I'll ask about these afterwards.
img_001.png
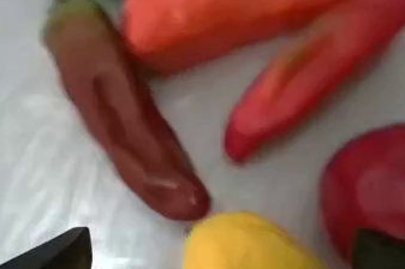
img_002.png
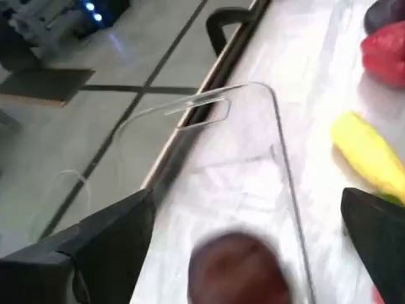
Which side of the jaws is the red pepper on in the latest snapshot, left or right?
right
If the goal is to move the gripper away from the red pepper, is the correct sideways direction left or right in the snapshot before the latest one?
left
